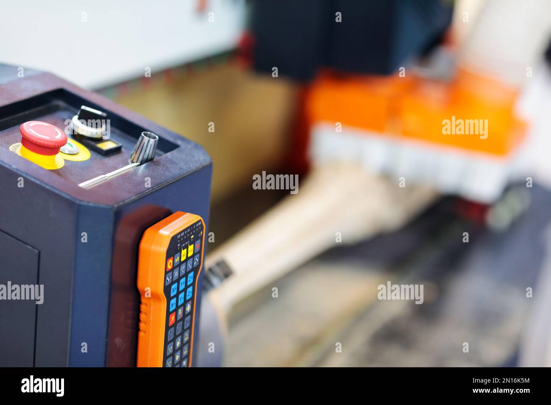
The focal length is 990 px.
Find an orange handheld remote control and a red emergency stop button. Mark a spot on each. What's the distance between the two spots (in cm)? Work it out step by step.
Orange handheld remote control: pixel (168, 289), depth ≈ 89.5 cm
Red emergency stop button: pixel (42, 137), depth ≈ 86.3 cm
Gap in the image plane ≈ 17.3 cm
Depth gap = 89.5 - 86.3 = 3.2 cm
Total distance = sqrt(gap in the image plane^2 + depth gap^2) = sqrt(17.3^2 + 3.2^2) = 17.6 cm
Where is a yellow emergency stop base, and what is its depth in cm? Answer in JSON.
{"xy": [51, 158], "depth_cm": 87.8}
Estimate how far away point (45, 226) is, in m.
0.838
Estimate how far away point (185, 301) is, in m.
0.932
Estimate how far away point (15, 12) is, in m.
1.207
